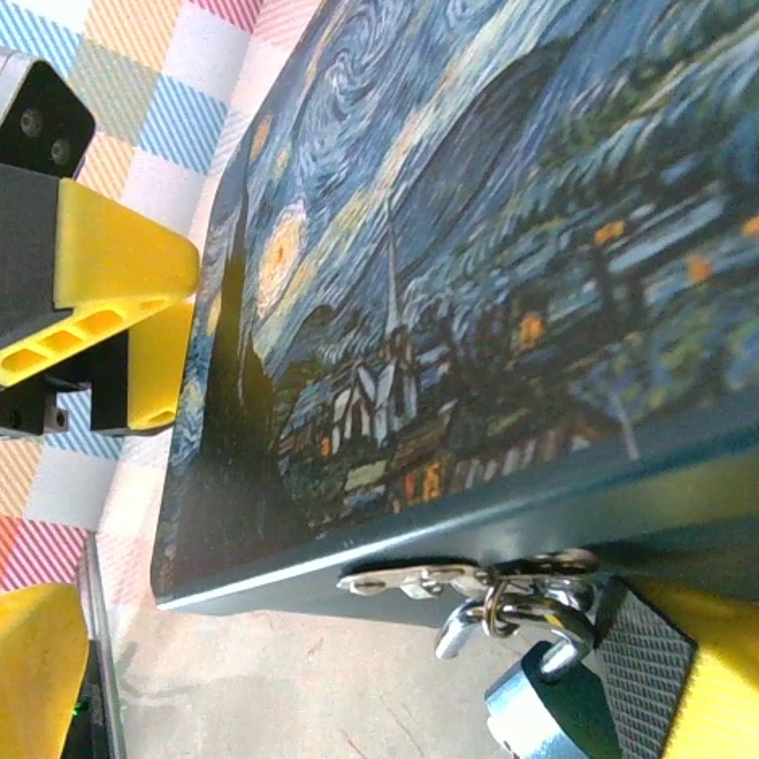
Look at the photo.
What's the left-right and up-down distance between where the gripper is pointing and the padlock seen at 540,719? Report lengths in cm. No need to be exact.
right 3 centimeters, down 2 centimeters
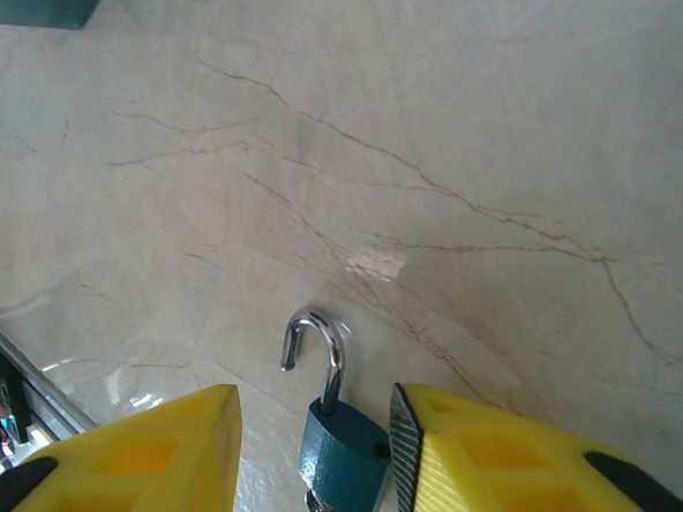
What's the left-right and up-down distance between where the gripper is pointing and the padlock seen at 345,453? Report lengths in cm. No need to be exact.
right 1 centimeter, down 2 centimeters
